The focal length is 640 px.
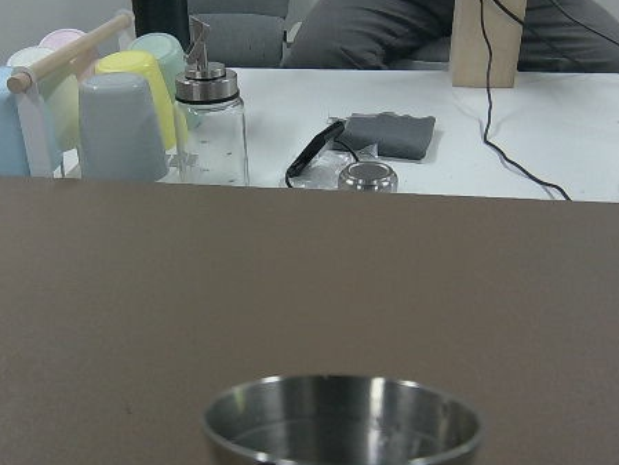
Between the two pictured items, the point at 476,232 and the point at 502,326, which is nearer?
the point at 502,326

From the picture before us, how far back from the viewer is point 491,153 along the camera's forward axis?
0.794 metres

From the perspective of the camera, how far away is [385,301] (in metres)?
0.350

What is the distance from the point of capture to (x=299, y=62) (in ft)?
3.851

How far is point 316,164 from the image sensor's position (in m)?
0.746

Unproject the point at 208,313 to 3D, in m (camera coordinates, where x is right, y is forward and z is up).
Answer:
(-0.054, 0.340, -0.043)

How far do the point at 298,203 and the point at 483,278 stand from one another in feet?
0.466

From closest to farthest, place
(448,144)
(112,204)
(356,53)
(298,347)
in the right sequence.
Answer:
(298,347) → (112,204) → (448,144) → (356,53)

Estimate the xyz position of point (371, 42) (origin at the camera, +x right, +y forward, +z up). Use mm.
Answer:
(114, 1188, 351)

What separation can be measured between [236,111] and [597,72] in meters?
0.837

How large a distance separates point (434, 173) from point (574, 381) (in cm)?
46.7

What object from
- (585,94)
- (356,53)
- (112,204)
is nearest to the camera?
(112,204)

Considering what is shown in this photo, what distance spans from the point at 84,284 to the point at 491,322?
22.6 cm

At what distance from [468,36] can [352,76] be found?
0.644 feet

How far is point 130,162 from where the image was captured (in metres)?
0.521

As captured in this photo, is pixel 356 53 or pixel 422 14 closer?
pixel 356 53

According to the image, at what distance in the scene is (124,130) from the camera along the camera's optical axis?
20.20 inches

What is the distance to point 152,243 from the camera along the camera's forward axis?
40.5 cm

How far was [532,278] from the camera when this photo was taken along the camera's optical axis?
36.9 cm

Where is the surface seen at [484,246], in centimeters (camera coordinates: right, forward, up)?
(10.7, 39.9, -0.8)

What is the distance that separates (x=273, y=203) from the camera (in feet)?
1.483

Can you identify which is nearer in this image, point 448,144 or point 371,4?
point 448,144

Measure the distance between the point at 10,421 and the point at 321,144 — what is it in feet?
1.606
